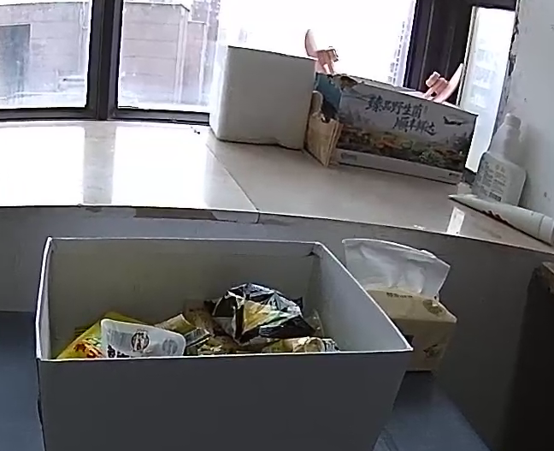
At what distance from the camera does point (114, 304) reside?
0.522 metres

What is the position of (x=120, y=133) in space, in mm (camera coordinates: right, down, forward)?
(-275, -177, 925)

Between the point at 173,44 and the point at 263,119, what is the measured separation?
28.9 centimetres

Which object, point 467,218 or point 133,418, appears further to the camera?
point 467,218

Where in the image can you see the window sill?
[92,162]

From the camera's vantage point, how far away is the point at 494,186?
92.2 cm

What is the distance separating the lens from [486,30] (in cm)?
108.3

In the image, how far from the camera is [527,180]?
0.913 meters

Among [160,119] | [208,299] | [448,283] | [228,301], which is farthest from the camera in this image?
[160,119]

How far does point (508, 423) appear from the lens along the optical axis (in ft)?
3.021

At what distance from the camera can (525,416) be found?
3.054 feet

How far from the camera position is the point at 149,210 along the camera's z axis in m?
0.575

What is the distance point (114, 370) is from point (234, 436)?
11.6 centimetres

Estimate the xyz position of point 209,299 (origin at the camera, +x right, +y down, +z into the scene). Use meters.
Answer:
(-0.073, 0.080, 0.556)

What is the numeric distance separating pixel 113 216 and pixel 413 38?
37.33 inches

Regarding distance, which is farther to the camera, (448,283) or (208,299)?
(448,283)

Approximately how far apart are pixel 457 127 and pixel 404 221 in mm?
397

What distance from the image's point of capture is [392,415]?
1.681 feet

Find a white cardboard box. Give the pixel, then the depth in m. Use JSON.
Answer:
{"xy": [212, 410], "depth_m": 0.360}
